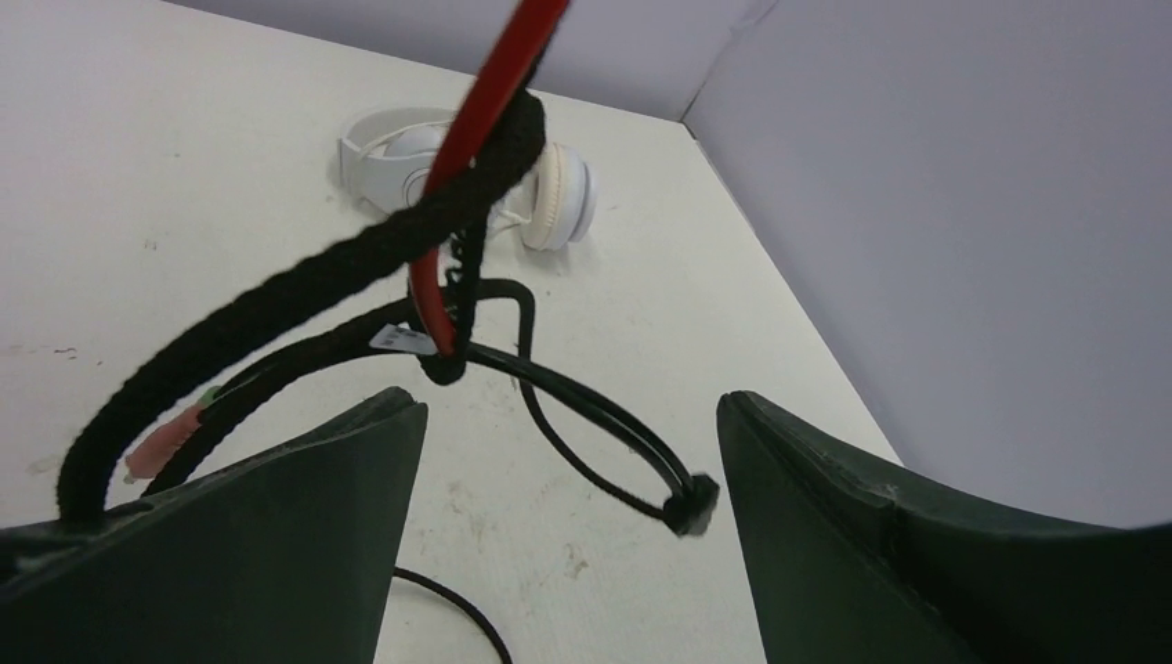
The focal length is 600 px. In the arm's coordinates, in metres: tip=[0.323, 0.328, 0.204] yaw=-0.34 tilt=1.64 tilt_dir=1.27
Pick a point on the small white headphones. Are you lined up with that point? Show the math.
Small white headphones: pixel (547, 204)
Where the gripper would land if lowered straight down: (391, 642)
Error right in the picture: about 0.038 m
Error up in the picture: about 0.295 m
Picture right, in the arm's axes = (cos(yaw), sin(yaw)) = (cos(-0.34), sin(-0.34)) = (0.943, -0.333)
Picture up, in the arm's axes = (-sin(yaw), cos(yaw)) = (0.333, 0.943)
Move = error right * picture right + error up * picture up = 0.038 * (0.943, -0.333) + 0.295 * (0.333, 0.943) = (0.134, 0.266) m
Goal = tip + move = (0.323, 0.328) + (0.134, 0.266) = (0.457, 0.594) m
Distance to move = sqrt(0.134^2 + 0.266^2) = 0.298 m
Lined up (within 0.02 m)? 0.298 >= 0.02, so no
